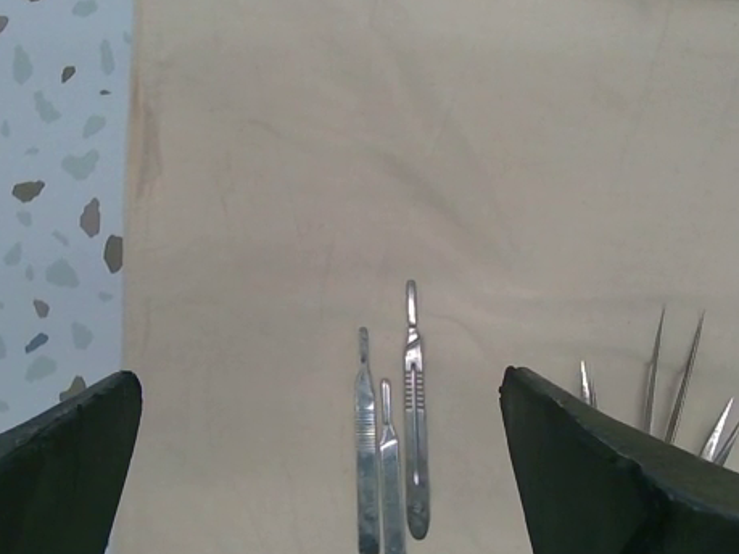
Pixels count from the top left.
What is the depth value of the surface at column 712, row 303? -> Depth: 303mm.
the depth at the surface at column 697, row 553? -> It's about 68mm away.
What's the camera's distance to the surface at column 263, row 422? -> I'd say 334mm.
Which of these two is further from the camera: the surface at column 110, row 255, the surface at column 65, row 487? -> The surface at column 110, row 255, by depth.
